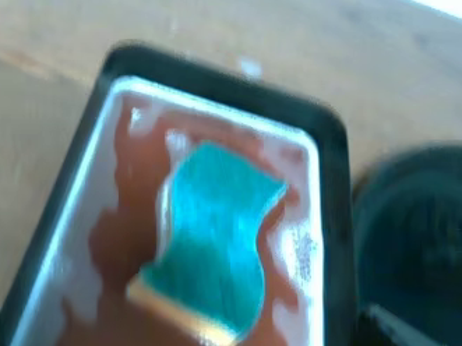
Is the teal sponge @ column 210, row 244 left or right of the gripper, and by how much (m)?

0.019 right

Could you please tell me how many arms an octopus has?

An octopus has eight arms.

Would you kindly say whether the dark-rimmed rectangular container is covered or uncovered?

The rectangular container is uncovered.

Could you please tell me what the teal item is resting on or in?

The teal item is in a dark-rimmed tray.

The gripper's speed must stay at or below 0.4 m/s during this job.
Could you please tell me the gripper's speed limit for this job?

0.4 m/s

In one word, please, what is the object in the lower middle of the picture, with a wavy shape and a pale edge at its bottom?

Sponge

Report the distance the teal sponge @ column 210, row 244 lies ahead of the fingertips along the gripper's heading. Use m. Number only.

0.147

